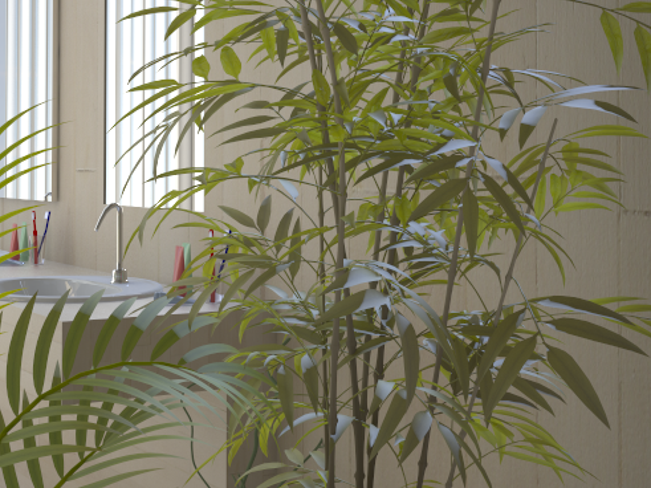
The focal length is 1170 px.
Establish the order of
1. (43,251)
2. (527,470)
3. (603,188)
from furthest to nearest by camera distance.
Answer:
(43,251)
(527,470)
(603,188)

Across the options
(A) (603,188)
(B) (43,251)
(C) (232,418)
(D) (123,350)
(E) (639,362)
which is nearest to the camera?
(D) (123,350)

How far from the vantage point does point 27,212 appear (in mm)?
4144

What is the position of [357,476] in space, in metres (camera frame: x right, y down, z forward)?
(0.04, 0.30, 1.56)

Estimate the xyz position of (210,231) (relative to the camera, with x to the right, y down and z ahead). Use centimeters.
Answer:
(-27, -3, 276)

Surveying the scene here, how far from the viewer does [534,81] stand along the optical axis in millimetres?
2032

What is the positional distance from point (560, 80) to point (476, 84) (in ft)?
2.28

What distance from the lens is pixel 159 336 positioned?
2.59m

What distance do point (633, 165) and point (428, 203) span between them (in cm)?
76

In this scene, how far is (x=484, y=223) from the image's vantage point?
66.5 inches

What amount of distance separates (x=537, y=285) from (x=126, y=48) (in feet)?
5.85

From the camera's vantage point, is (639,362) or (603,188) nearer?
(603,188)

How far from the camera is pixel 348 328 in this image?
5.03ft

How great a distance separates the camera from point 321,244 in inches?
65.2

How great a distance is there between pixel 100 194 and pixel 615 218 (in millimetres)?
2052

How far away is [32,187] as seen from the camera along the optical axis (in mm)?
4028

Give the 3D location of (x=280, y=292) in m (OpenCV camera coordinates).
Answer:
(-0.06, 0.07, 1.67)

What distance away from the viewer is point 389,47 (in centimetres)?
169

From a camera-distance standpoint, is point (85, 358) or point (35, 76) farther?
point (35, 76)

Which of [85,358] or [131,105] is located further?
[131,105]

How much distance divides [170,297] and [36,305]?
1.40 meters

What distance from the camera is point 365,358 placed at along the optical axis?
161cm

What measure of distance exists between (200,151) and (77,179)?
0.84 m
